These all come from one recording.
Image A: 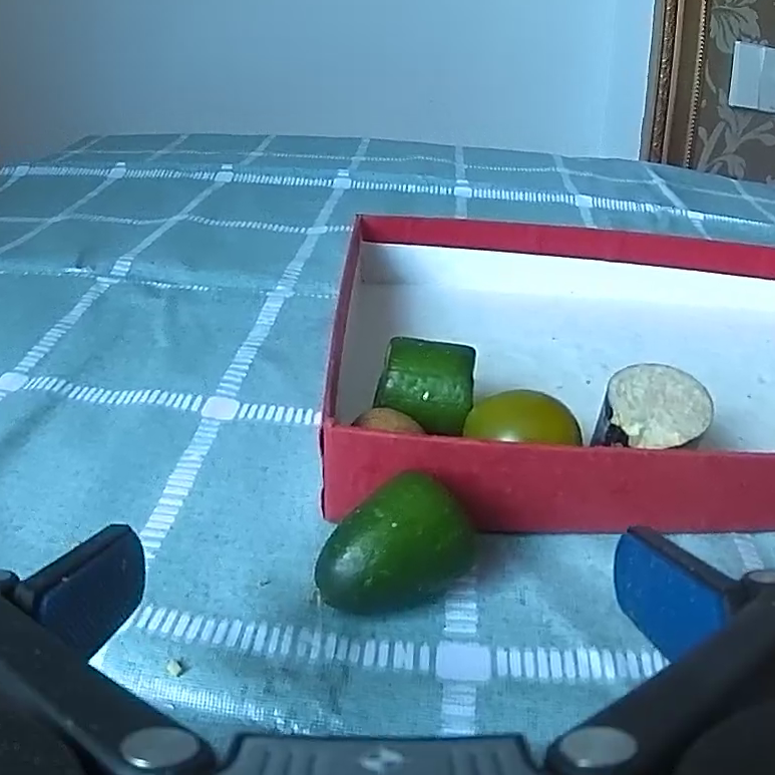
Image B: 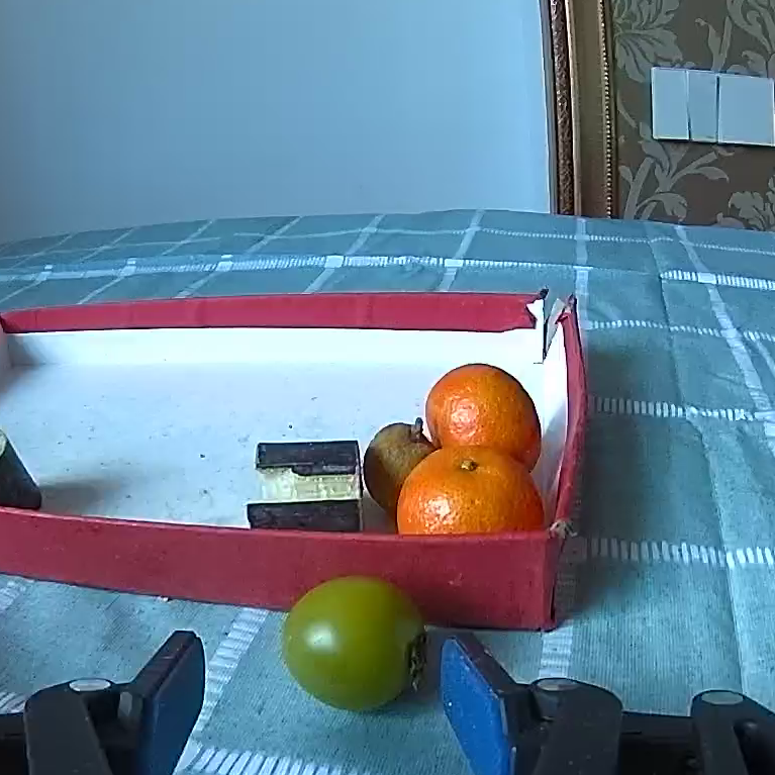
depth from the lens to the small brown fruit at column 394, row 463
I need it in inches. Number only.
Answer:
9.7
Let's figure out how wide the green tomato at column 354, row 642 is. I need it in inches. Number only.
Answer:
1.3
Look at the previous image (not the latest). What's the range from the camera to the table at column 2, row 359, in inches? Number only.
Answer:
11.4
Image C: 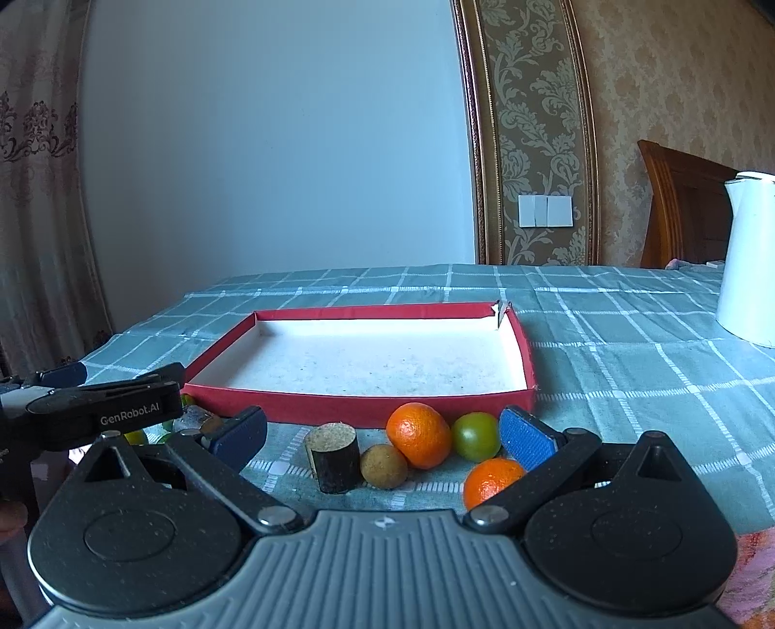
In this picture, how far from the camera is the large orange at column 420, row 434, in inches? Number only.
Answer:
8.4
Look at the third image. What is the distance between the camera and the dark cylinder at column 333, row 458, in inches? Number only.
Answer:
8.1
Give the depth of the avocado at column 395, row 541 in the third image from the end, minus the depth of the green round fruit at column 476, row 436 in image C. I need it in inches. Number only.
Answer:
-1.7
